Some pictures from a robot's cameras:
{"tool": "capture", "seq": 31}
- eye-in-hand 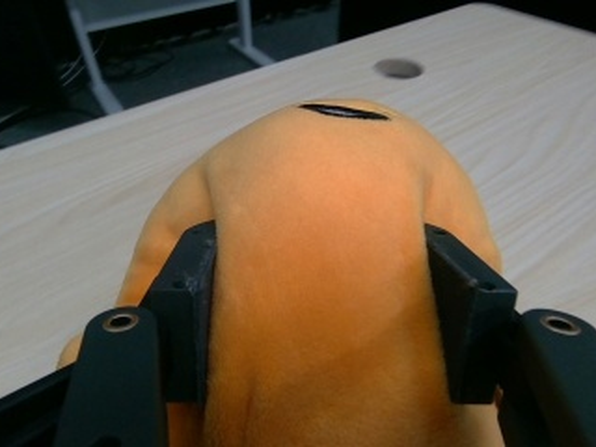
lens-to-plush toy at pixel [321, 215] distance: 8.4 cm
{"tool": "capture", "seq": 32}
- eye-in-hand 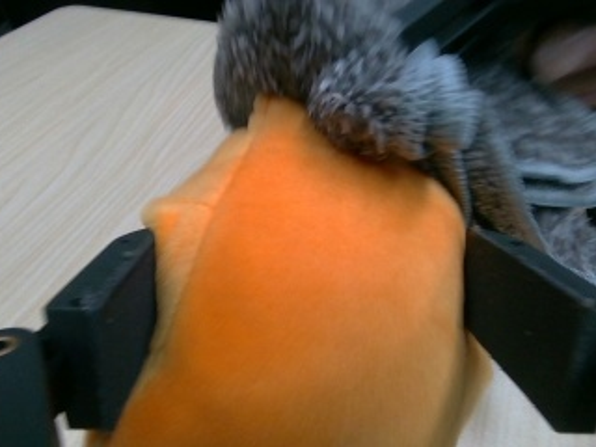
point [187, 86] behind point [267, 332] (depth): 29.2 cm
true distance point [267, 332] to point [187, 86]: 34.3 cm
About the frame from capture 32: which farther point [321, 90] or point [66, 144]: point [66, 144]
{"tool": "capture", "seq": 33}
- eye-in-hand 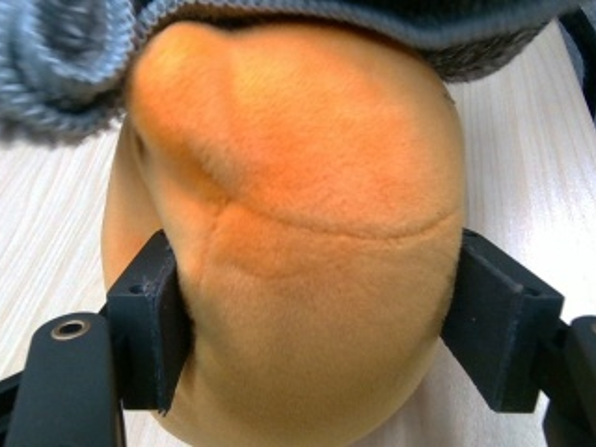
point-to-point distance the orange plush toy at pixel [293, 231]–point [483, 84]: 19.8 cm
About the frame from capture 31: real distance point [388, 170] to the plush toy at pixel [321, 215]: 2.0 cm
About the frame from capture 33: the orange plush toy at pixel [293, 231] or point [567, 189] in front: the orange plush toy at pixel [293, 231]
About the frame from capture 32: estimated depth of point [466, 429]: 17.9 cm
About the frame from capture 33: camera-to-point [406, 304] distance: 7.4 cm
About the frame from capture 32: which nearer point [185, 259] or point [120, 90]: point [185, 259]
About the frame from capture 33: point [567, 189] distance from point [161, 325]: 17.2 cm
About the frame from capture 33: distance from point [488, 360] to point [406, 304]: 2.0 cm
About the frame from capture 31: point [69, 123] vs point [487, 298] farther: point [69, 123]
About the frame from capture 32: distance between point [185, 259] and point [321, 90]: 5.6 cm
